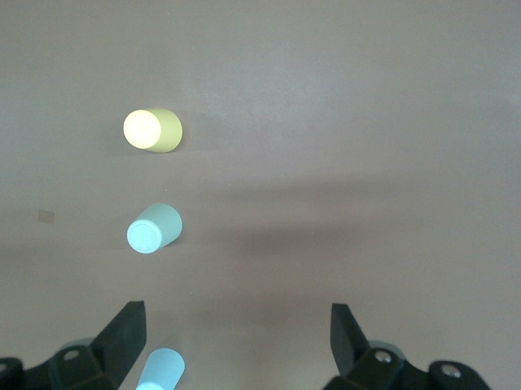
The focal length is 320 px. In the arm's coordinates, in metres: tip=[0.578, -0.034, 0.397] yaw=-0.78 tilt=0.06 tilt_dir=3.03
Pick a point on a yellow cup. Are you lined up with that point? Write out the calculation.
Yellow cup: pixel (155, 130)
Going straight down, the gripper lands at: (264, 196)
Error right in the image: about -0.158 m
Error up in the image: about 0.113 m
Image right, in the arm's axes = (cos(yaw), sin(yaw)) = (cos(-0.78), sin(-0.78)) = (0.711, -0.703)
Image up, in the arm's axes = (-sin(yaw), cos(yaw)) = (0.703, 0.711)
Move = error right * image right + error up * image up = -0.158 * (0.711, -0.703) + 0.113 * (0.703, 0.711) = (-0.033, 0.191) m
Target = tip + move = (0.578, -0.034) + (-0.033, 0.191) = (0.545, 0.157) m
Length of the move = sqrt((-0.033)^2 + 0.191^2) = 0.194 m
Lined up (within 0.02 m)? 0.194 >= 0.02, so no
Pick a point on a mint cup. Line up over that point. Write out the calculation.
Mint cup: pixel (158, 225)
Going straight down, the gripper lands at: (264, 196)
Error right in the image: about -0.164 m
Error up in the image: about -0.034 m
Image right, in the arm's axes = (cos(yaw), sin(yaw)) = (cos(-0.78), sin(-0.78)) = (0.711, -0.703)
Image up, in the arm's axes = (-sin(yaw), cos(yaw)) = (0.703, 0.711)
Move = error right * image right + error up * image up = -0.164 * (0.711, -0.703) + (-0.034) * (0.703, 0.711) = (-0.141, 0.091) m
Target = tip + move = (0.578, -0.034) + (-0.141, 0.091) = (0.437, 0.057) m
Length of the move = sqrt((-0.141)^2 + 0.091^2) = 0.168 m
Already lined up (within 0.02 m)? 0.168 >= 0.02, so no
